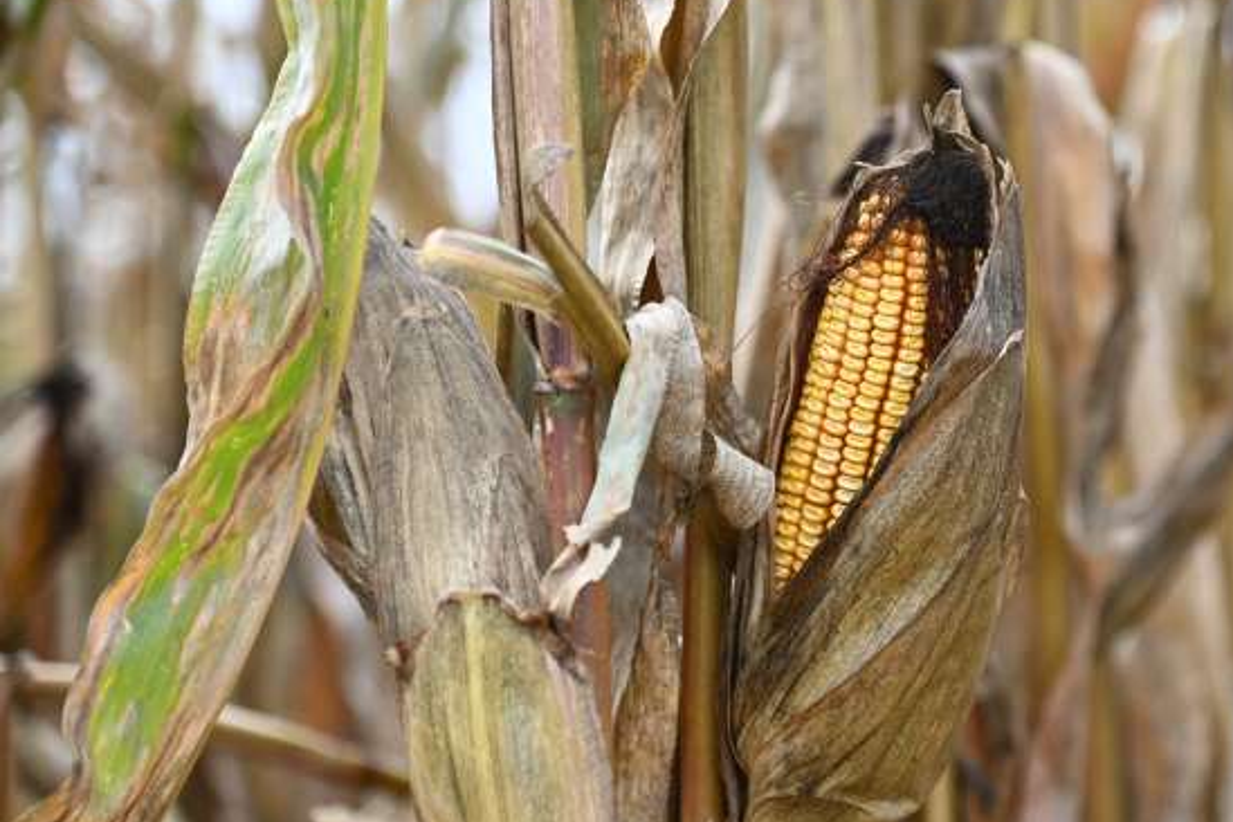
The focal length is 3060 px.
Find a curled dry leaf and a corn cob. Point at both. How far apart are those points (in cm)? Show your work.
Curled dry leaf: at (661, 5), depth ≈ 79.0 cm
Corn cob: at (854, 380), depth ≈ 79.3 cm
Difference in the image plane ≈ 10.9 cm
Depth difference = 79.3 - 79.0 = 0.3 cm
Straight-line distance = √(difference in the image plane² + depth difference²) = √(10.9² + 0.3²) = 10.9 cm
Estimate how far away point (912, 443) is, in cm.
77.0
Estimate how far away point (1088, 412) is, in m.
1.064
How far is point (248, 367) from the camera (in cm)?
73.1
